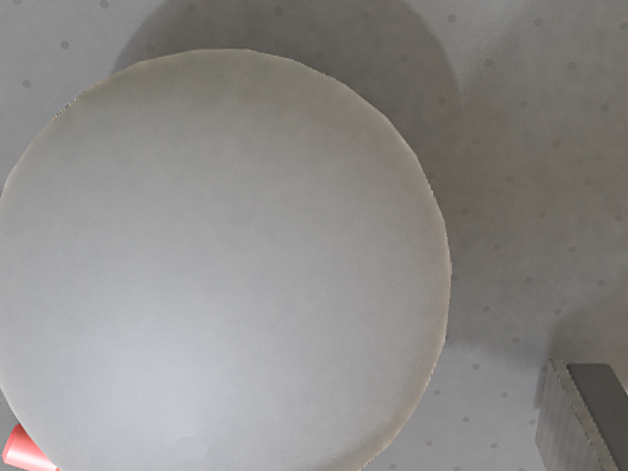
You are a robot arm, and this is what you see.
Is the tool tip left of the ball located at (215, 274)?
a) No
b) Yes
a
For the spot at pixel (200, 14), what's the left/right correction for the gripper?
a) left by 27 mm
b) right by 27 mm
a
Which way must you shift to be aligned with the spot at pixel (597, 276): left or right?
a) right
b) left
a
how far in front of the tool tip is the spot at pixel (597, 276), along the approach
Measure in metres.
0.007 m
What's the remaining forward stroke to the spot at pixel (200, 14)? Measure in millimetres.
6 mm
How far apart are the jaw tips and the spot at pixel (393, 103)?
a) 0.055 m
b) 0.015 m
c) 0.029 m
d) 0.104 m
a
